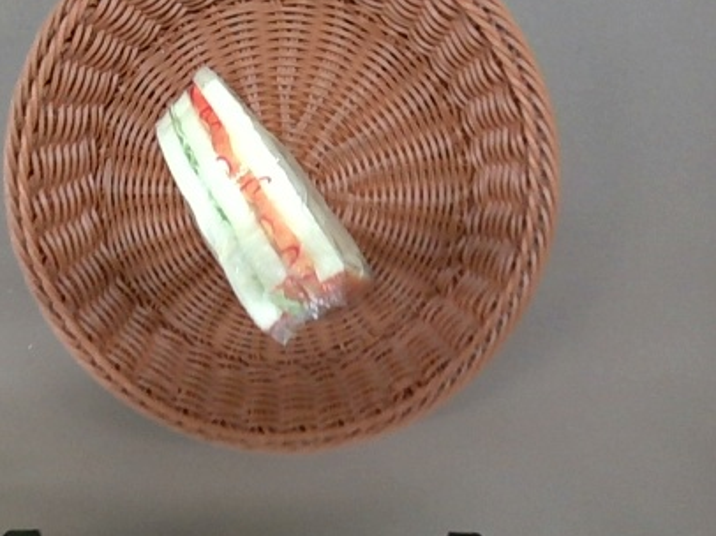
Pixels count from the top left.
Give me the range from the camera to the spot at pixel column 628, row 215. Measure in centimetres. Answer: about 43.4 cm
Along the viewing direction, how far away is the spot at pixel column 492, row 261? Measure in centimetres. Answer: about 39.3 cm
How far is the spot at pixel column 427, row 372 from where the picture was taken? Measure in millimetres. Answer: about 396 mm
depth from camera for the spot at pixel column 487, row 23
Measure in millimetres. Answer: about 344 mm
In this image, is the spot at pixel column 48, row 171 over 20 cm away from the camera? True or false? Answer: true
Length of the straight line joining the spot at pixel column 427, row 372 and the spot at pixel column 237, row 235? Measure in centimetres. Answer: about 14.7 cm
